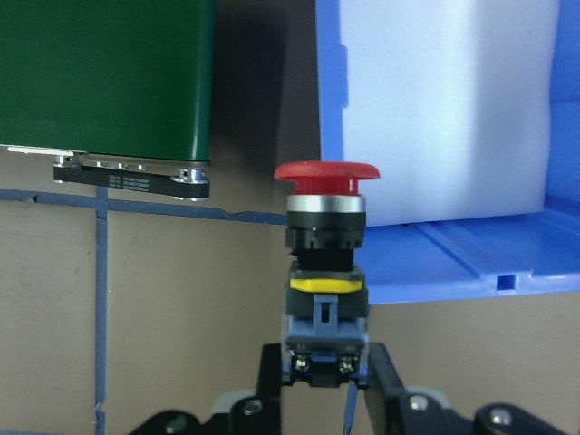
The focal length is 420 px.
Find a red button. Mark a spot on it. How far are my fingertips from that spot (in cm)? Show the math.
Where the fingertips would meet: at (322, 369), depth ≈ 16.0 cm
Red button: at (314, 177), depth ≈ 14.5 cm
Ahead = object depth − fingertip depth = 14.5 − 16.0 = -1.5 cm
Right of the fingertips ≈ -0.4 cm
Down from the fingertips ≈ -7.2 cm
Straight-line distance = √(ahead² + right² + down²) = √((-1.5)² + (-0.4)² + (-7.2)²) = 7.4 cm
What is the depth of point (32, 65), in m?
0.271
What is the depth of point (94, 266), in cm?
37.7
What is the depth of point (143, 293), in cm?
38.3
